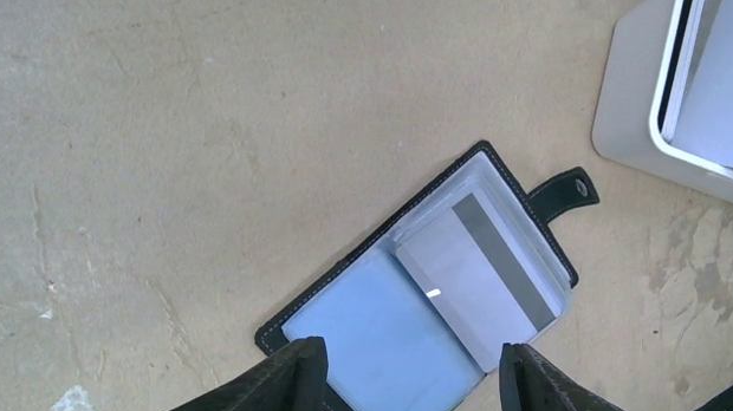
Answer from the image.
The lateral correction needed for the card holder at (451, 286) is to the right.
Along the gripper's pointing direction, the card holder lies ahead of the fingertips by 8.6 centimetres.
